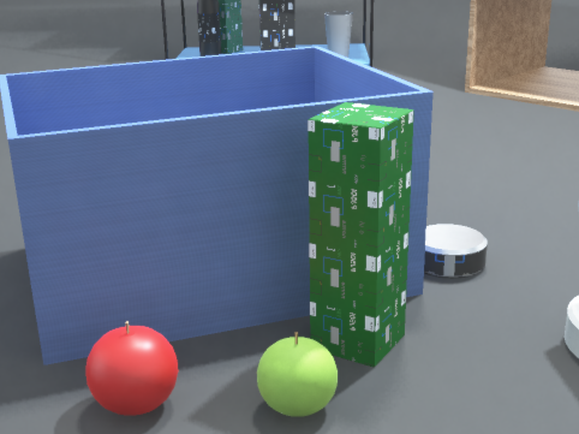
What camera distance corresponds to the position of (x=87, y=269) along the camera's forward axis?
2.409 ft

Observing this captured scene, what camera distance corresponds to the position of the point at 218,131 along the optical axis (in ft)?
2.408

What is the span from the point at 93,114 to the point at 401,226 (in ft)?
1.443

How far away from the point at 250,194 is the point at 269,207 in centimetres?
2.5

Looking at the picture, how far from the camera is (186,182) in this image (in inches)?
29.12

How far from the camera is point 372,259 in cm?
70.2

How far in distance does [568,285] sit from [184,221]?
431 millimetres

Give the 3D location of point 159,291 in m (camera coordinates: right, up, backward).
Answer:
(-0.125, -0.071, -0.767)

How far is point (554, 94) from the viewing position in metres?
1.682

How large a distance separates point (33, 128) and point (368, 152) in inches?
18.67

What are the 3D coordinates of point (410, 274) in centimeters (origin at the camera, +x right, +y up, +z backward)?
(12.8, -6.1, -86.2)

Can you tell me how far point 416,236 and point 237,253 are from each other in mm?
195

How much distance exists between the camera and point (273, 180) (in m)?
0.770

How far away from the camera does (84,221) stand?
0.718 m

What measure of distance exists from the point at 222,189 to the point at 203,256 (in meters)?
0.069

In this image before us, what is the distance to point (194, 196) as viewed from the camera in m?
0.747

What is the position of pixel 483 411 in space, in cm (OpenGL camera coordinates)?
(16.1, -16.2, -67.4)

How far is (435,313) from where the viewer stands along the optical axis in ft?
2.742
